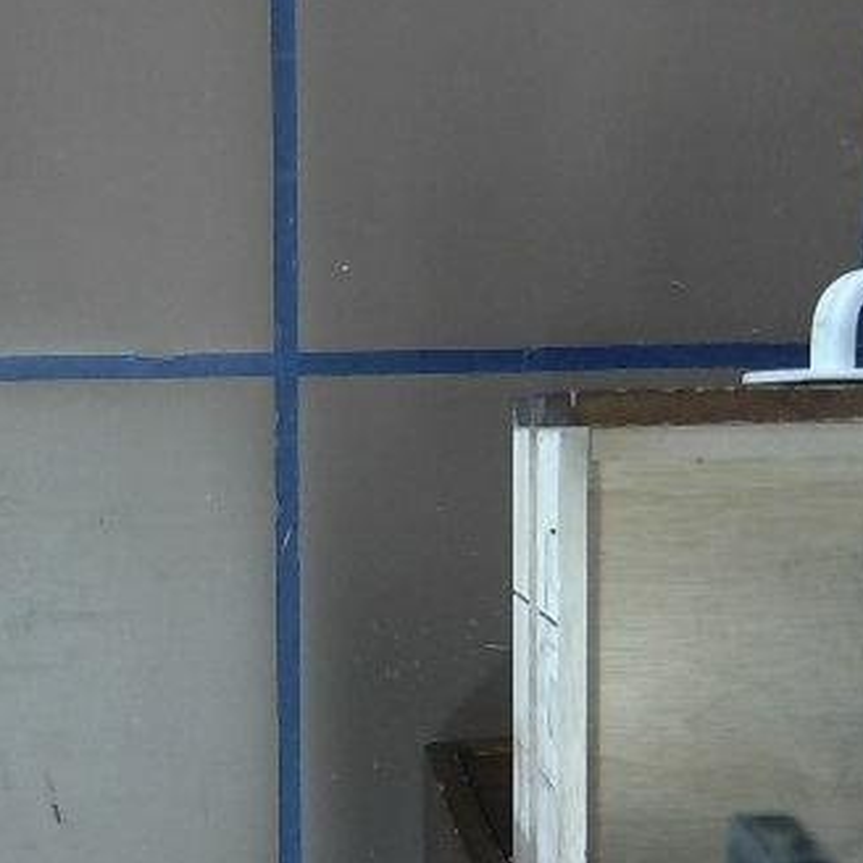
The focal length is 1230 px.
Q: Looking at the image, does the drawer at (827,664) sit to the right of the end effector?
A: Yep.
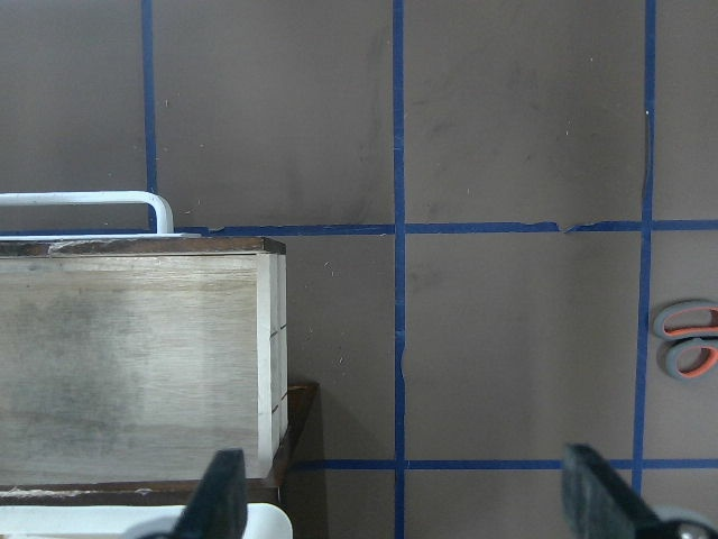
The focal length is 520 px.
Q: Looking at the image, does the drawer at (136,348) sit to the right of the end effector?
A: Nope.
